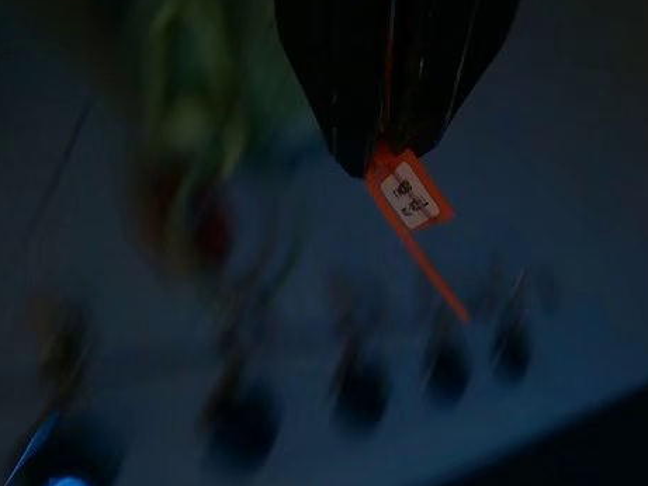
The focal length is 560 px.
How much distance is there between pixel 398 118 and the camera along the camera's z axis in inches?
3.45

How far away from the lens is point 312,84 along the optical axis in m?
0.08

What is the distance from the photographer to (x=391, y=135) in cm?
9.3

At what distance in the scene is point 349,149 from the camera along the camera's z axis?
0.10 m

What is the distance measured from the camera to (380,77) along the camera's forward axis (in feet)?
0.26

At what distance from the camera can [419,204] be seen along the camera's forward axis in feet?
0.34
